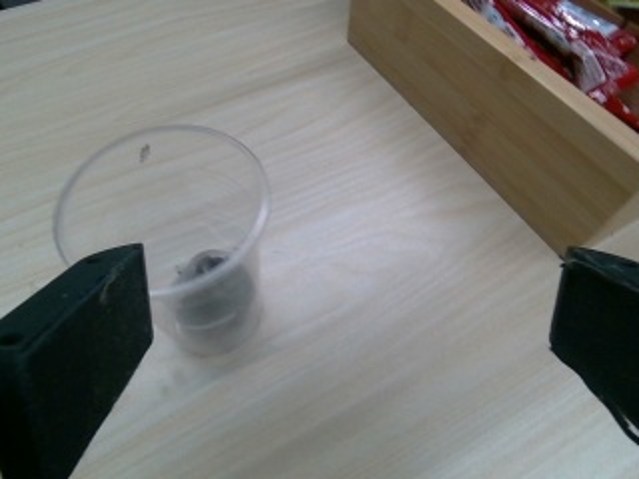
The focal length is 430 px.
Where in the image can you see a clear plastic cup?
[176, 226]

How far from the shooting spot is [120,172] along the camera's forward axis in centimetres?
15.9

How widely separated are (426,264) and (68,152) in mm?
236

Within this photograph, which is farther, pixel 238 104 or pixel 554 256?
pixel 238 104

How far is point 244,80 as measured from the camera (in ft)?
1.04

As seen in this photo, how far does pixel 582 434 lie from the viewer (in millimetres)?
194

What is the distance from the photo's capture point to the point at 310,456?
0.19 m

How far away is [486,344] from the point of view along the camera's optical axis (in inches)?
8.46

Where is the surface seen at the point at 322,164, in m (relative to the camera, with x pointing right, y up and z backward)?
(0.002, 0.048, -0.275)

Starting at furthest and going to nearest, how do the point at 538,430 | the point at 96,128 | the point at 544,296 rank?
1. the point at 96,128
2. the point at 544,296
3. the point at 538,430

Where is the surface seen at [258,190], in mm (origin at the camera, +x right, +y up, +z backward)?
(-23, 18, -161)

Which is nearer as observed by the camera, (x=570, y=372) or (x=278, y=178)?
(x=570, y=372)

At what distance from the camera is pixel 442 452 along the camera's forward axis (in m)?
0.19

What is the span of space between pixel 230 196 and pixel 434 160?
153mm

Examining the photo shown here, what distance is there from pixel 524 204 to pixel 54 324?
0.25m

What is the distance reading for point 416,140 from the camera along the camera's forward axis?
28.8 centimetres

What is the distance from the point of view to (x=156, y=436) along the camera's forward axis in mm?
188

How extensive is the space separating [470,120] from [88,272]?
24.0 centimetres
